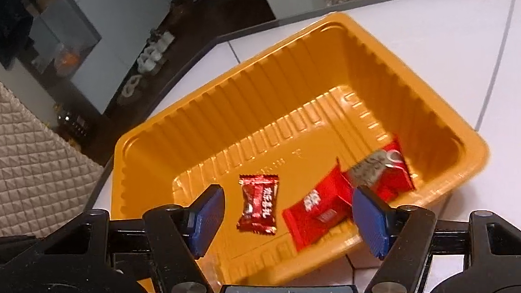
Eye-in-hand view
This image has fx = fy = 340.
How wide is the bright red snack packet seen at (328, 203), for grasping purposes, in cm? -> 3.1
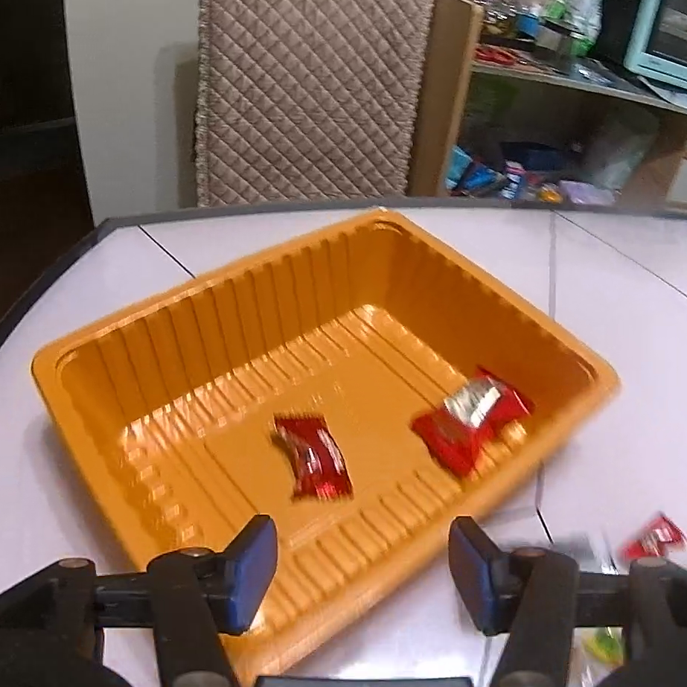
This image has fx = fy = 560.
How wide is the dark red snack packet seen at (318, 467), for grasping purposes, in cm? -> 2.8
